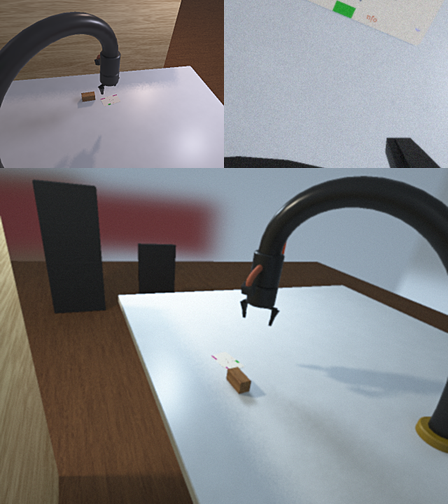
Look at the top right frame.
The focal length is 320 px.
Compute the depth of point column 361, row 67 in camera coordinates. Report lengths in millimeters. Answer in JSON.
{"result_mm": 229}
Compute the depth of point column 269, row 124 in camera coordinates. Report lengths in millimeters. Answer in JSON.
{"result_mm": 244}
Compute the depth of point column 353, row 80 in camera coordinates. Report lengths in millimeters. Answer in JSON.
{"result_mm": 233}
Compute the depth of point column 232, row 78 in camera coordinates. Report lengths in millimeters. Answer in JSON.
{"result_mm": 228}
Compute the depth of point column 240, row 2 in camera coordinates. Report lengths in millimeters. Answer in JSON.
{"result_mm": 206}
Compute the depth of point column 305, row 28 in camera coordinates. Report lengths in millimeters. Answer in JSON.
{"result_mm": 215}
